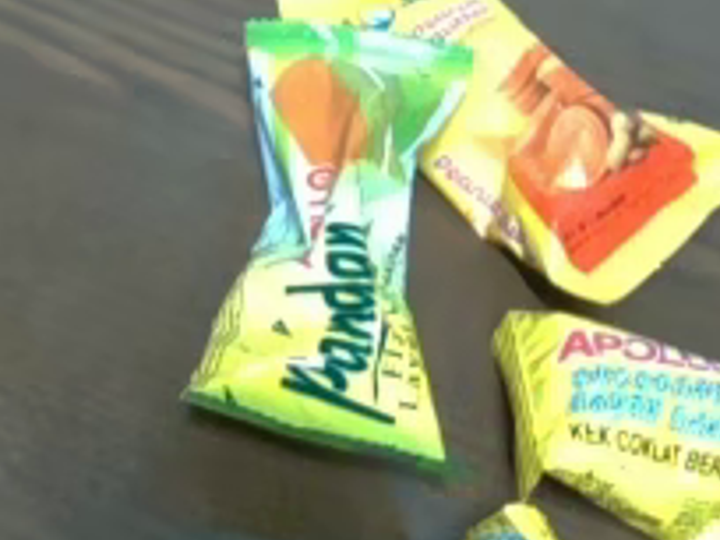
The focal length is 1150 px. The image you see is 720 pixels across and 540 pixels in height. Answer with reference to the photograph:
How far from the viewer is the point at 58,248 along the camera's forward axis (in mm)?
267

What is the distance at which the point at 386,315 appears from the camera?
253mm

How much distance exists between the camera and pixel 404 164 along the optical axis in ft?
0.918

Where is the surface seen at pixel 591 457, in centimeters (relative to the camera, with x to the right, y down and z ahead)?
(4.6, 3.9, 25.5)

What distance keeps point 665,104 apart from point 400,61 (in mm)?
117

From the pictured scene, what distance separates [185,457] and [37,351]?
0.041m

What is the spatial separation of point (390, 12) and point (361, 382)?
4.63 inches

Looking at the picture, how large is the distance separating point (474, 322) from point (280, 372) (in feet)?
0.227

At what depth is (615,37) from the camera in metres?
0.394

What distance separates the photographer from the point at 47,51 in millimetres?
312

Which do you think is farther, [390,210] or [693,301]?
[693,301]

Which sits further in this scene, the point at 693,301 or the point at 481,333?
the point at 693,301

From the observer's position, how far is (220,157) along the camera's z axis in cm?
30.4

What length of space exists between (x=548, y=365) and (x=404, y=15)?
10.6 cm

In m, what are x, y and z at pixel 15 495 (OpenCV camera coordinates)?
(-0.069, 0.046, 0.222)

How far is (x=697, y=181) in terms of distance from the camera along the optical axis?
0.300m

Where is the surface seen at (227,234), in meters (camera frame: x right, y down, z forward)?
(-0.033, -0.009, 0.287)

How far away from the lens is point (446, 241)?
0.308 metres

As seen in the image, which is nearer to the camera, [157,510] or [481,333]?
[157,510]

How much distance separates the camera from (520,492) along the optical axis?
263 millimetres

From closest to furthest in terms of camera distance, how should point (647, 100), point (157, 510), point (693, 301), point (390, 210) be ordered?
1. point (157, 510)
2. point (390, 210)
3. point (693, 301)
4. point (647, 100)

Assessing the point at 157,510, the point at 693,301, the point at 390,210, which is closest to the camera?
the point at 157,510

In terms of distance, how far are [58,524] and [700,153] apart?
0.179m
